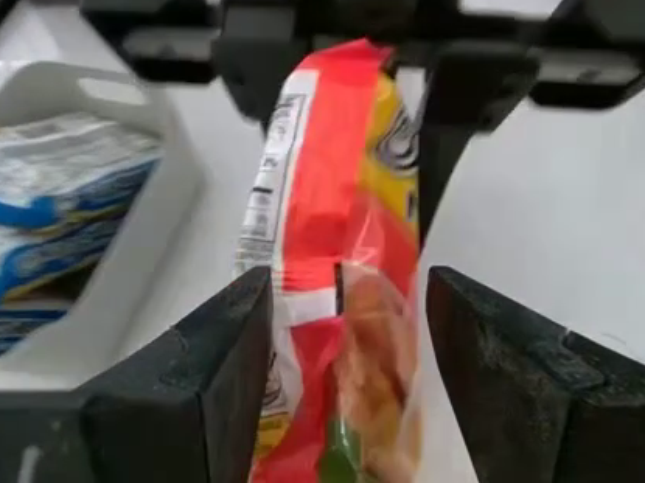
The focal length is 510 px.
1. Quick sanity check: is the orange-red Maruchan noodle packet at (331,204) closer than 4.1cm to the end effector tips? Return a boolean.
True
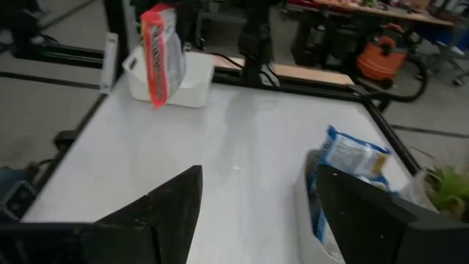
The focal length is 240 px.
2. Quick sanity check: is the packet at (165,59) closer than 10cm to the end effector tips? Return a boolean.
False
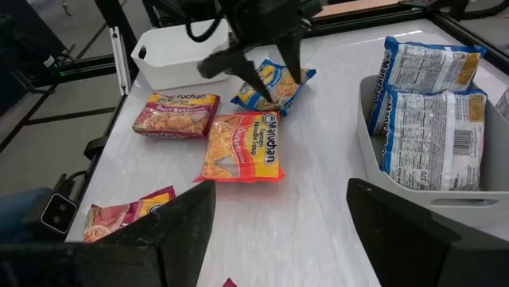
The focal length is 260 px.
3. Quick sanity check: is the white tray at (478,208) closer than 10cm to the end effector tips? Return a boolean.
False
